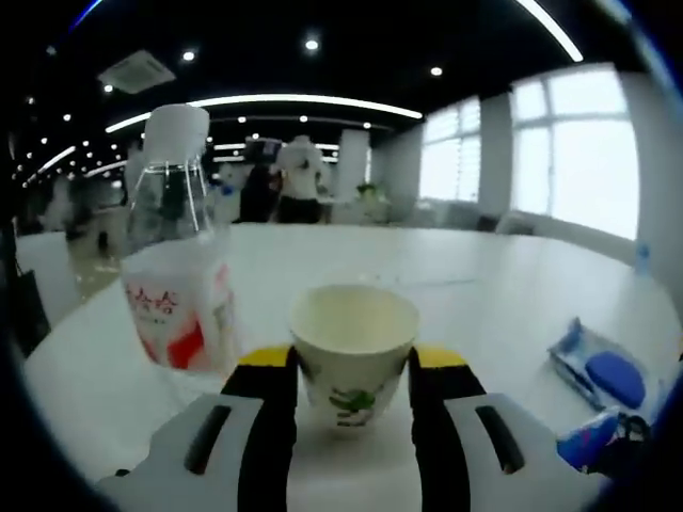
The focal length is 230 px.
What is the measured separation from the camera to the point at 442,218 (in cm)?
257.6

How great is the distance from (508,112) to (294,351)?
3390 millimetres

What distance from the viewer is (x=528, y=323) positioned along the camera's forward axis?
0.22m

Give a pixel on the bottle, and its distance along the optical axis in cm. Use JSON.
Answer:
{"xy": [179, 256], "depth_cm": 6.9}

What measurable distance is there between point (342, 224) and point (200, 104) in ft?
11.46

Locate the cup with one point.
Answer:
(353,352)

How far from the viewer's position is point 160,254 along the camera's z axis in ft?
0.21

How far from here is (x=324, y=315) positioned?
0.11 m

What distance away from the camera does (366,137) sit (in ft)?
17.75

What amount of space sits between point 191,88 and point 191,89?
1.37 inches

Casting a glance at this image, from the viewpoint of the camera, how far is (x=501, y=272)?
17.12 inches

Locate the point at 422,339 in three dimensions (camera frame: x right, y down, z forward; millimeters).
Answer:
(73, 91, 212)

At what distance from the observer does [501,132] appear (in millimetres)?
2231

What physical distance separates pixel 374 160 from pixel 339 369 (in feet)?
19.78

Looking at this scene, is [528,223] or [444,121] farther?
[444,121]

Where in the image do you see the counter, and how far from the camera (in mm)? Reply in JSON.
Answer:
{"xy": [502, 288], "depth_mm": 346}

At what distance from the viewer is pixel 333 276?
0.37 m

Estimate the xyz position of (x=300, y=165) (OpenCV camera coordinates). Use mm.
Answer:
(-540, -908, 2278)

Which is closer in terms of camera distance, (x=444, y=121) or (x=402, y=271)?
(x=402, y=271)

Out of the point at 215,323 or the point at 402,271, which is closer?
the point at 215,323
